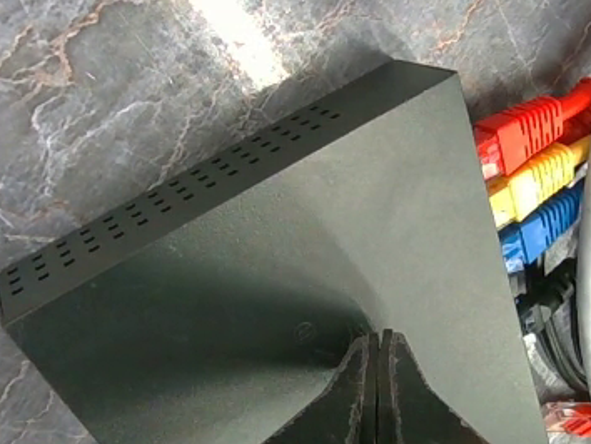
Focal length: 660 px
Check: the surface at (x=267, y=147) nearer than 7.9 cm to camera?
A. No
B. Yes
A. No
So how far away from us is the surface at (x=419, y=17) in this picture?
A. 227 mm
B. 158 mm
B. 158 mm
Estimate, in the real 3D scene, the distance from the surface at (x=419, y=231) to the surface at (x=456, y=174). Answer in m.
0.015 m
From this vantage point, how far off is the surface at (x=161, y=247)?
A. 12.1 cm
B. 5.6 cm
A. 12.1 cm
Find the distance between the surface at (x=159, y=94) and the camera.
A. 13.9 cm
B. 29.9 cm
A. 13.9 cm
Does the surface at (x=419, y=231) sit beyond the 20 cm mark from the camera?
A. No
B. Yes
A. No
